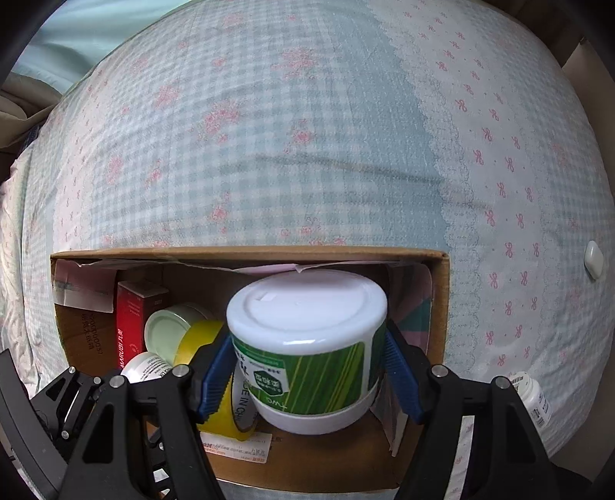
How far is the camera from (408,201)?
18.3cm

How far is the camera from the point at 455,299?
0.184m

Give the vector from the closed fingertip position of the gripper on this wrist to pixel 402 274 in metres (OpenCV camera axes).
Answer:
(0.060, -0.029, 0.014)

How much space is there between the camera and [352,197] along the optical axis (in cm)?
18.7

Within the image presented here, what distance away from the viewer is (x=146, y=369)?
13.6 cm

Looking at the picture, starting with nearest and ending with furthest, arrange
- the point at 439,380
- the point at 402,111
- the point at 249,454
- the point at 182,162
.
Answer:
the point at 439,380 < the point at 249,454 < the point at 402,111 < the point at 182,162

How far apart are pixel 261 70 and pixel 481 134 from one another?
0.240 m

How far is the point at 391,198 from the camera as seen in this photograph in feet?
0.603

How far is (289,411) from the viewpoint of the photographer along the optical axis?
8.2 cm

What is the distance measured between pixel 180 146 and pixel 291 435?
0.295 m

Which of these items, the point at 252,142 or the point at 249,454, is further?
the point at 252,142

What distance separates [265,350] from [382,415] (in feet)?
0.468

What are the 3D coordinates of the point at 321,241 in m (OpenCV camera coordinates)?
(0.011, -0.017, 0.194)

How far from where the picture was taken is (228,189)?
0.642 ft

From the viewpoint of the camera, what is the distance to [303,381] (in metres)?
0.076

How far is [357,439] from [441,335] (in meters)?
0.125

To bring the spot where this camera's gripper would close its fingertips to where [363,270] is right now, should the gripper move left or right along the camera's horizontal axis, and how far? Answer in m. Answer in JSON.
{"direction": "right", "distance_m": 0.043}

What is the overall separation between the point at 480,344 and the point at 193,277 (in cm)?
28.9

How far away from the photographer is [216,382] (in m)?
0.074

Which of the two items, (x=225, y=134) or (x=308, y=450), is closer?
(x=308, y=450)

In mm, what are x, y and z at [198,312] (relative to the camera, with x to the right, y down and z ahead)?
(-96, 44, 189)

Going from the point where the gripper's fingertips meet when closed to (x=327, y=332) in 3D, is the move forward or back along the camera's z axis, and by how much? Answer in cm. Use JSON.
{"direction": "back", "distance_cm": 5.4}

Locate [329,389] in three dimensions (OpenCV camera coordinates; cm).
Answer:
(0.8, 4.7, 7.7)

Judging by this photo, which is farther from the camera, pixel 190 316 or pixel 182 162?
pixel 182 162

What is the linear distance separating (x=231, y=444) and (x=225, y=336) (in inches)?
5.10

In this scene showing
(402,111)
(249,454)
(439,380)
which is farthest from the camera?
(402,111)

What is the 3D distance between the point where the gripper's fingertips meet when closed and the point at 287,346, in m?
0.057
